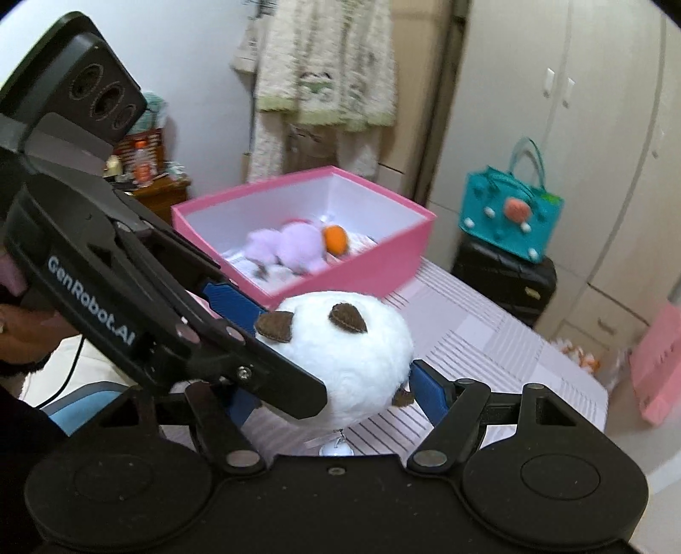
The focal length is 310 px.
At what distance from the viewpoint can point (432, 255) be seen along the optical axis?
126.0 cm

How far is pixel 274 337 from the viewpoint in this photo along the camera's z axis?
13.6 cm

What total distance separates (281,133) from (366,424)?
1.011 meters

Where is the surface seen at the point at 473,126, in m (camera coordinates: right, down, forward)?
(0.478, -0.588, 0.915)

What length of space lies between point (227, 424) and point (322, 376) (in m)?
0.061

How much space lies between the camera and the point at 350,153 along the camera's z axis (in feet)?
4.163

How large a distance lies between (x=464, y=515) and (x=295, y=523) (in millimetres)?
27

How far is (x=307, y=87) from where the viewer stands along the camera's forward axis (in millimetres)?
875

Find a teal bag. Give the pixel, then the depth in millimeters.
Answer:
(508, 217), 809 millimeters

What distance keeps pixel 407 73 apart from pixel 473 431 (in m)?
1.373

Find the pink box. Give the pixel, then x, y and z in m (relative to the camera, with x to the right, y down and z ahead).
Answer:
(382, 260), at (0.054, -0.041, 0.360)

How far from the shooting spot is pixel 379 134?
123.1 centimetres

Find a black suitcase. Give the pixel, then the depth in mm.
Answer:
(506,278), 880 mm

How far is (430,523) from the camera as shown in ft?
0.127

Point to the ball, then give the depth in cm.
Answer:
[354, 353], 12.7 cm

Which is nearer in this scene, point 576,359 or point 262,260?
point 262,260

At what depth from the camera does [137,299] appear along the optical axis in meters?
0.068

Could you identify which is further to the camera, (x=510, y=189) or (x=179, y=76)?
(x=179, y=76)

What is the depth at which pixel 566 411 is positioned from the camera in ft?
0.216

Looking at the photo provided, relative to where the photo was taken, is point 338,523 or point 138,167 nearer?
point 338,523

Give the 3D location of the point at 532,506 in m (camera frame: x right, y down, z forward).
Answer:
(0.032, 0.034, 0.036)
